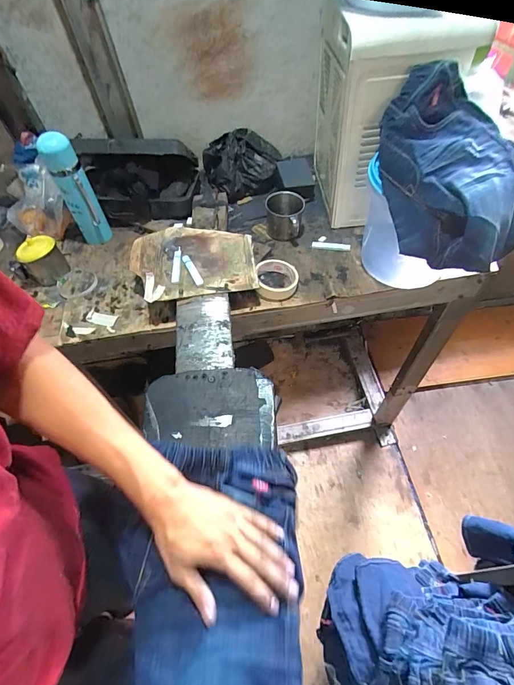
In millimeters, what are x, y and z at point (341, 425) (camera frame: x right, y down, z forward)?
(322, 319, 1384)

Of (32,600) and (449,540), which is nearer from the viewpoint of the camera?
(32,600)

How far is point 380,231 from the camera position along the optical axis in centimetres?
76.8

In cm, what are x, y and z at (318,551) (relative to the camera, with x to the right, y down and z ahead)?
(20.0, 68.3, 117.3)

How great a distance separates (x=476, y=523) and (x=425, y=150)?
93.3 centimetres

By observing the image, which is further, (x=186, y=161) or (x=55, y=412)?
(x=186, y=161)

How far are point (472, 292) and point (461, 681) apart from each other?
67.5cm

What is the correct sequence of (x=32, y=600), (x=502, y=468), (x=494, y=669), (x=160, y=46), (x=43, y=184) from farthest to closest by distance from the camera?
(x=502, y=468), (x=43, y=184), (x=160, y=46), (x=494, y=669), (x=32, y=600)

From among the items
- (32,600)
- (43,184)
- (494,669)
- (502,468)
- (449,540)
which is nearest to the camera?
(32,600)

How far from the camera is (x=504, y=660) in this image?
1.729 feet

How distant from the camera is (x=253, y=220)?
2.816ft

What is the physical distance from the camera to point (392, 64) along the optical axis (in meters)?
0.567

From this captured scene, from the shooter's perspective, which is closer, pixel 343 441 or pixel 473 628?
pixel 473 628

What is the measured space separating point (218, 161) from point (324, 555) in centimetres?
120.1

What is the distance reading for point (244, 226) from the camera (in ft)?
2.807

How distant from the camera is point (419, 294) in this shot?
0.762 m

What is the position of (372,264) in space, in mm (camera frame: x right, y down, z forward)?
(236, -159, 743)

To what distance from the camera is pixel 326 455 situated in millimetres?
1352

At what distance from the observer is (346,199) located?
2.593ft

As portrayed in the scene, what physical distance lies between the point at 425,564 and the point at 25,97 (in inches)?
57.40

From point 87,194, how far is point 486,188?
28.40 inches

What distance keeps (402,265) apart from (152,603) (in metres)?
0.683

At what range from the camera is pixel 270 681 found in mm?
373
